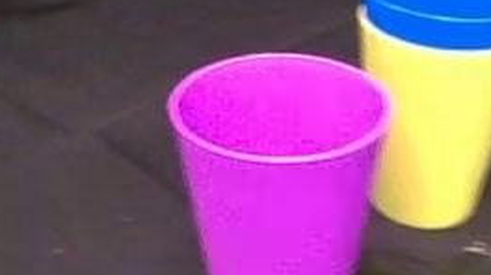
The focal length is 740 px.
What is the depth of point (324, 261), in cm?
21.5
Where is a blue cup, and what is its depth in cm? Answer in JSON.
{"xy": [423, 17], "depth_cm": 23.6}
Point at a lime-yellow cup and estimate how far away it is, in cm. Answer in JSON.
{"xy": [451, 91], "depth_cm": 24.9}
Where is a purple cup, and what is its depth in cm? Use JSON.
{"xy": [281, 130], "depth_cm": 25.4}
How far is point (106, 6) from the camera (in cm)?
48.8
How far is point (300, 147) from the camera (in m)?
0.258
